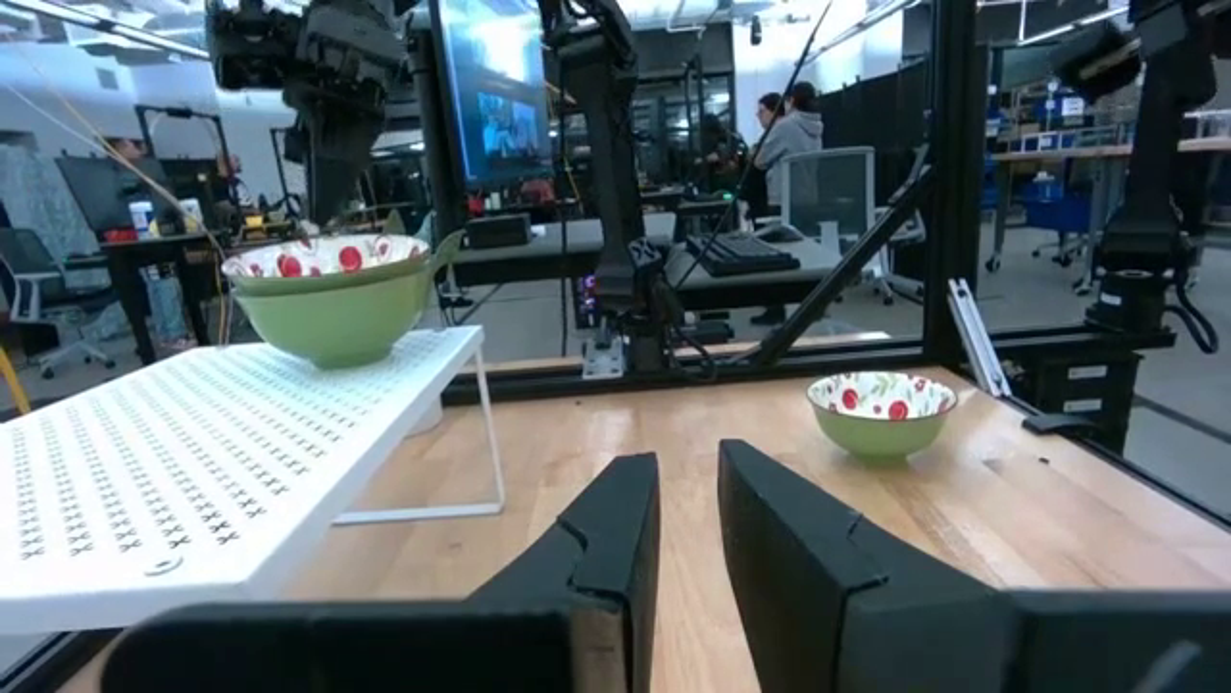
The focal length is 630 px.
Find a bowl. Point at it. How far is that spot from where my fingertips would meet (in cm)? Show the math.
Where the fingertips would meet: at (678, 461), depth ~ 11.0 cm
Bowl: at (887, 395), depth ~ 56.6 cm
Forward = object depth - fingertip depth = 56.6 - 11.0 = 45.6 cm
Right of the fingertips ~ 23.3 cm
Down from the fingertips ~ 2.0 cm
Distance = sqrt(forward**2 + right**2 + down**2) = sqrt(45.6**2 + 23.3**2 + 2.0**2) = 51.2 cm
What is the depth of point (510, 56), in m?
1.20
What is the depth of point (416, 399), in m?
0.31
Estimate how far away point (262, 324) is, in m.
0.37
